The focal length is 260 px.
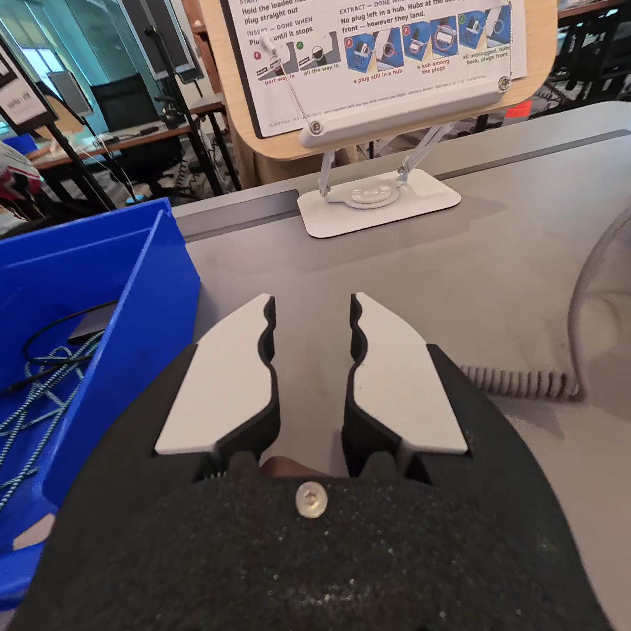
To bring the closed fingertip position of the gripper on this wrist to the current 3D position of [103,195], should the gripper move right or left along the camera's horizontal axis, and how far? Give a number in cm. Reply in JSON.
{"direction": "left", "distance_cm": 71.7}

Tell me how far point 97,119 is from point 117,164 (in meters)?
2.003

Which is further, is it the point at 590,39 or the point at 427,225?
the point at 590,39

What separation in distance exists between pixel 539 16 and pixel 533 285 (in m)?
0.270

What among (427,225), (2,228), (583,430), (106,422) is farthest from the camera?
(2,228)

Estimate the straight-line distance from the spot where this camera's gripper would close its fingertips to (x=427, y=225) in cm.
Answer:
27.5

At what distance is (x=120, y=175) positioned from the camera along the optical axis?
2137 millimetres

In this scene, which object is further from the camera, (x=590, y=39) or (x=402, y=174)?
(x=590, y=39)

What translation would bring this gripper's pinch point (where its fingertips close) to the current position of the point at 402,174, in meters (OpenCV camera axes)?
(0.144, -0.222, 0.292)

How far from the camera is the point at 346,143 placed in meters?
0.277

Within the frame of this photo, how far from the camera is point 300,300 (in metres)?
0.289

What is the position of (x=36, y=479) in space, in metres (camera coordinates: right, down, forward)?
(-0.097, 0.057, 0.092)

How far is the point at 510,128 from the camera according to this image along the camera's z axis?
1.784ft

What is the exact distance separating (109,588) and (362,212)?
41.9cm

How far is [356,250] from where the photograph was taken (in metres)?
0.336

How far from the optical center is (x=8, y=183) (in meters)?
0.882

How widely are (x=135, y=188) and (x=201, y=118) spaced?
1.935 m

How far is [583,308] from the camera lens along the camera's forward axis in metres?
0.222

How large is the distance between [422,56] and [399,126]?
6.5cm

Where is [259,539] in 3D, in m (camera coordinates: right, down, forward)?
(-0.009, 0.037, 0.044)

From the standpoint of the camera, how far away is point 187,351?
0.089 metres

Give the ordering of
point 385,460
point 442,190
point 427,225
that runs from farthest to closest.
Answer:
1. point 442,190
2. point 427,225
3. point 385,460

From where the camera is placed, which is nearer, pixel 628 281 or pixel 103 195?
pixel 628 281

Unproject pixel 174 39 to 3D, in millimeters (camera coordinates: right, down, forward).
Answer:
(-661, -1290, 1240)

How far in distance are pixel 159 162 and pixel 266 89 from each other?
8.123 ft

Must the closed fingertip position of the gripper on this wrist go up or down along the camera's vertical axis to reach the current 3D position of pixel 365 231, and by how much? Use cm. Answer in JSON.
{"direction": "up", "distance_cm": 10.6}

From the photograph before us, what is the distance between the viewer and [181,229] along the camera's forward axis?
1.560ft
